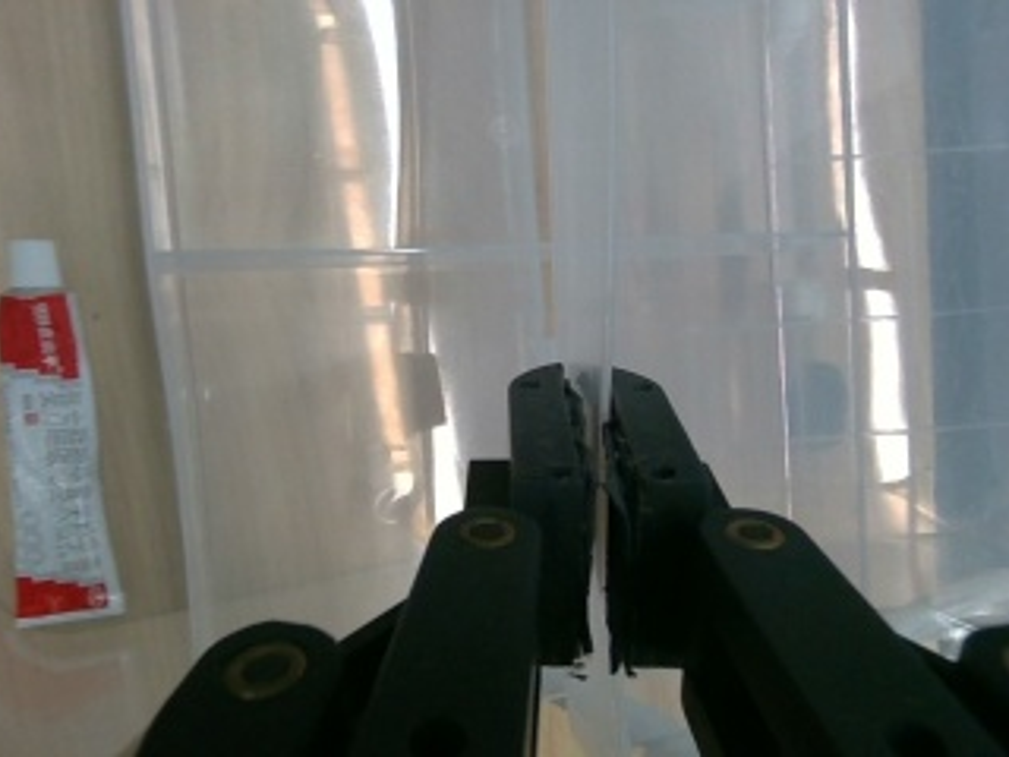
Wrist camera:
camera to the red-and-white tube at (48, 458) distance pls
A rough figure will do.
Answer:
0.23 m
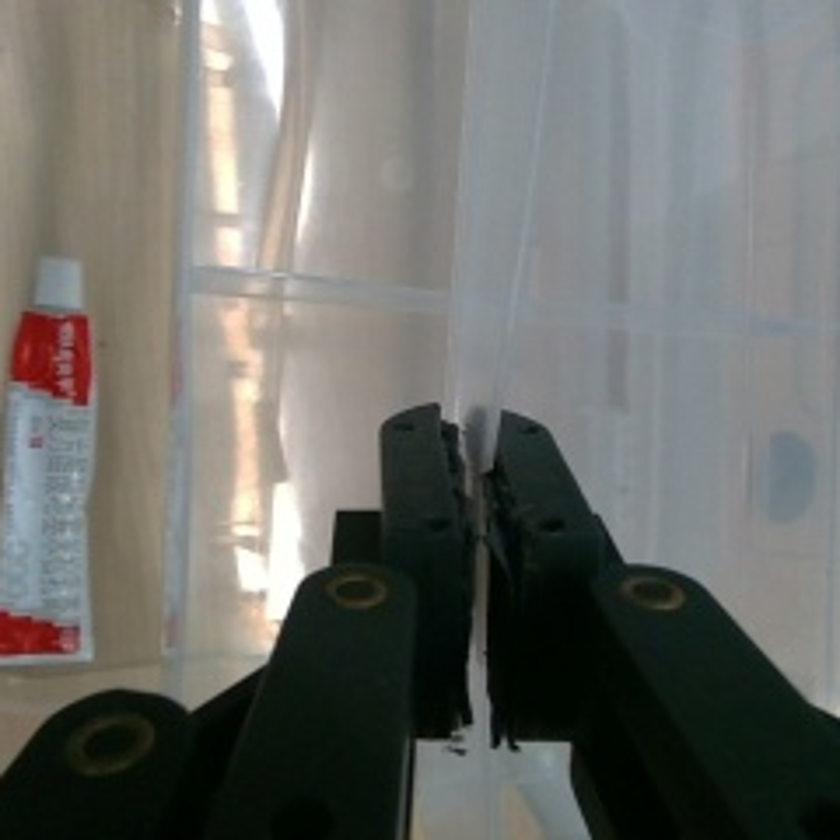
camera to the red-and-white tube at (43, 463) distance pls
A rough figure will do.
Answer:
0.24 m
